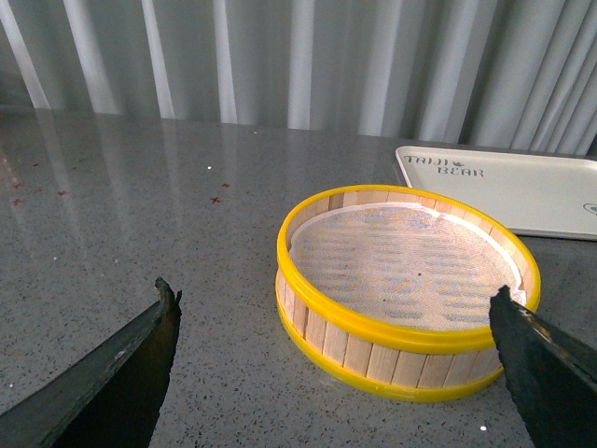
I'm trying to tell which is farther from the camera, the point at (90, 214) or the point at (301, 395).
Between the point at (90, 214) and the point at (301, 395), the one lying at greater depth is the point at (90, 214).
I'm trying to tell which is farther from the camera, the point at (470, 210) or the point at (348, 86).
Between the point at (470, 210) and the point at (348, 86), the one lying at greater depth is the point at (348, 86).
I'm trying to tell which is farther from the camera, the point at (212, 418) or the point at (517, 72).
Between the point at (212, 418) and the point at (517, 72), the one lying at greater depth is the point at (517, 72).
how far away is the point at (393, 125) from the camera in this shot
The z-distance from the camera to the point at (393, 125) is 76.2 cm.
If you stretched a string from the point at (470, 210) straight to the point at (301, 395), how long would it be?
The point at (470, 210) and the point at (301, 395) sit about 24.8 cm from each other.
